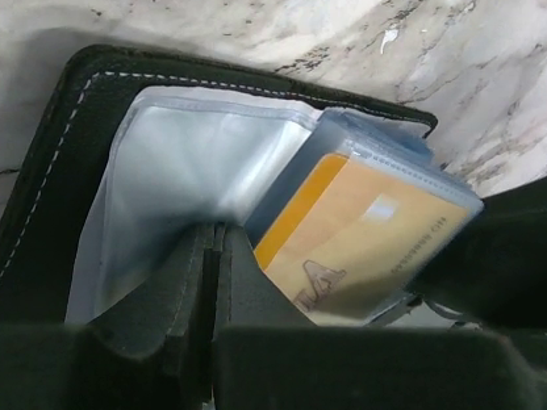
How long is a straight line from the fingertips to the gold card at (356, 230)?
41 mm.
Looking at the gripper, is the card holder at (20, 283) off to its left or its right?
Left, judging by the image.
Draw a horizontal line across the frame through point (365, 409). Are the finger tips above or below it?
In the frame, the finger tips are above point (365, 409).
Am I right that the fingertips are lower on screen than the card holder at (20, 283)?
No.
